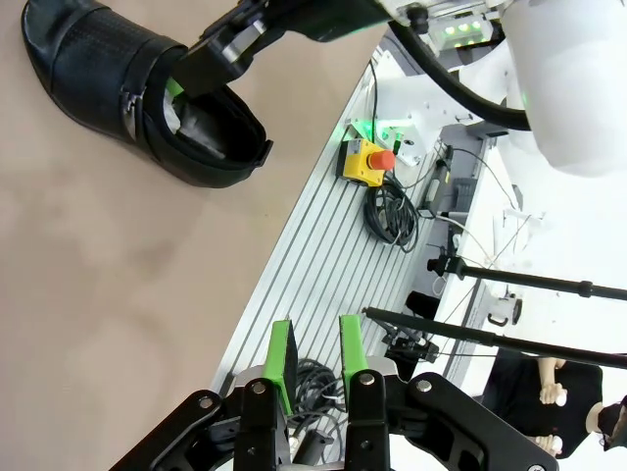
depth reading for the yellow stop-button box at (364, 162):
25.2 inches
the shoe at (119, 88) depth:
8.8 inches
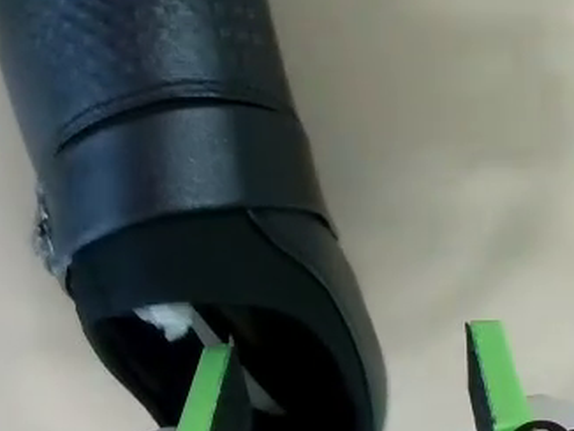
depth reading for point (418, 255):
9.7 inches
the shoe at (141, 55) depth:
5.2 inches
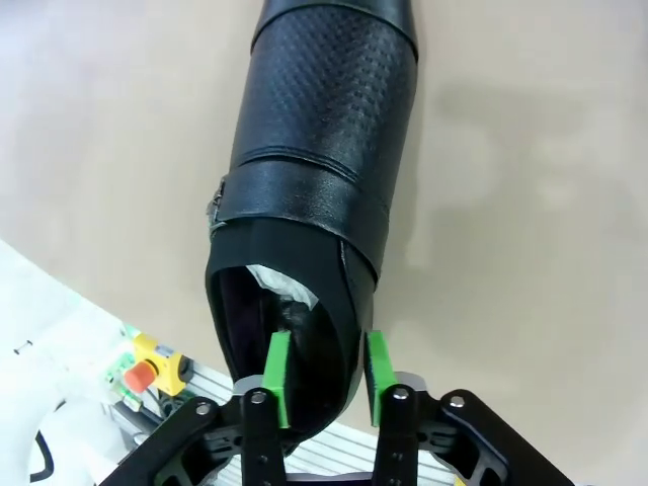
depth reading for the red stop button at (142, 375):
17.6 inches
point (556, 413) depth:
8.2 inches
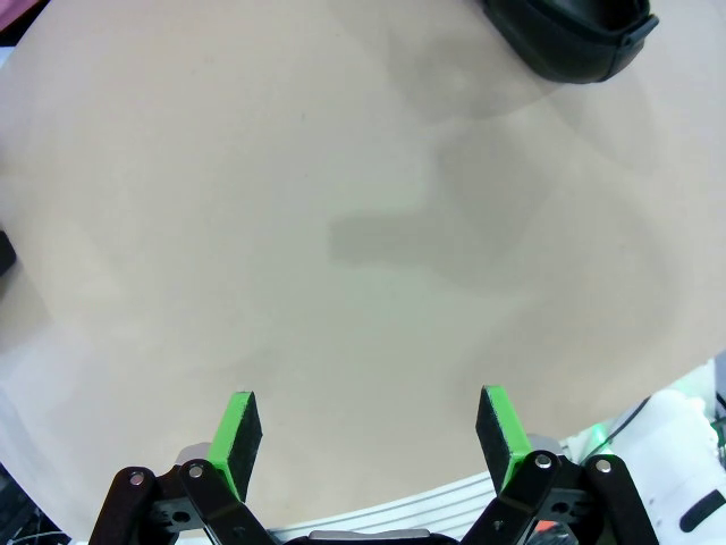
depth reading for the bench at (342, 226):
11.2 inches
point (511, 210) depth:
10.4 inches
